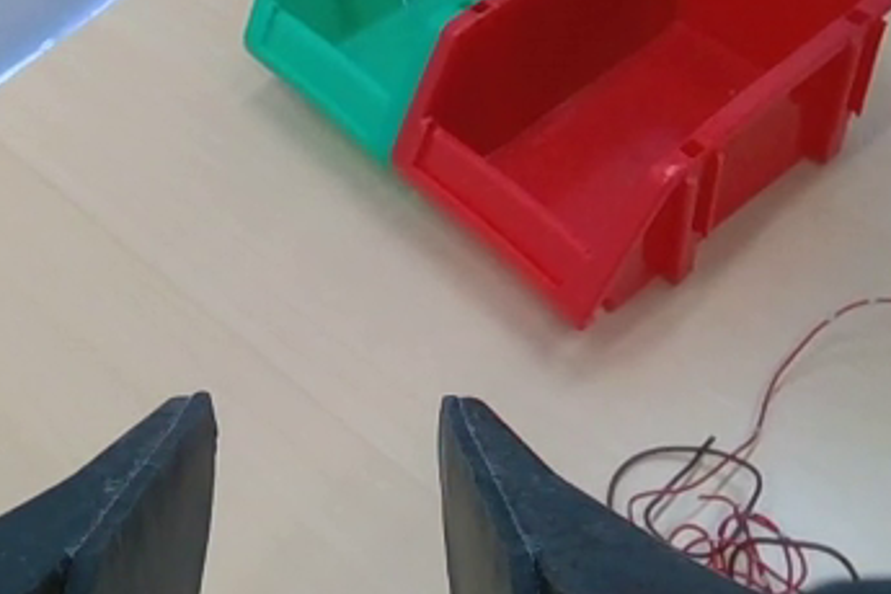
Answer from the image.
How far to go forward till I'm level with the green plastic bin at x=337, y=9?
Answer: 36.1 centimetres
